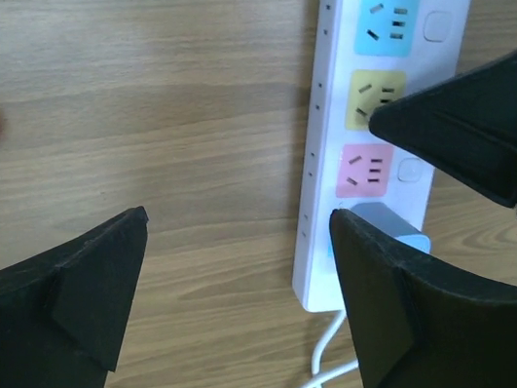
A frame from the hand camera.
If the image were rotated by four quarter turns, would the power strip located at (389,36) sit on the left or right? -> Right.
Should an alarm that triggers when the power strip located at (389,36) is left of the gripper in the camera view stay silent? -> Yes.
